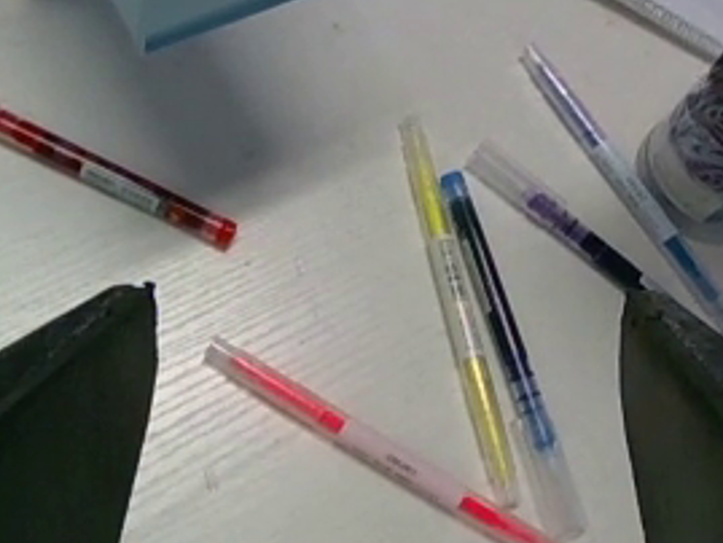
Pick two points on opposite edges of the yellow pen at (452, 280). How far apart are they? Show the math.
Physical size ≈ 15.2 cm
Opposite edges: (410, 118), (510, 503)
Size in pixels = √((510 − 410)² + (503 − 118)²) = 398 px
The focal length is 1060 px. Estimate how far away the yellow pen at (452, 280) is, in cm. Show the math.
Distance from the camera = focal length × physical size ÷ size in pixels = 1060 × 15.2 ÷ 398 = 40.5 cm
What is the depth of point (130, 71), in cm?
40.2
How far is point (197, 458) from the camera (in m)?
0.351
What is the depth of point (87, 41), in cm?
40.1
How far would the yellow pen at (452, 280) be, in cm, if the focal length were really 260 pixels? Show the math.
Distance from the camera = focal length × physical size ÷ size in pixels = 260 × 15.2 ÷ 398 = 9.9 cm
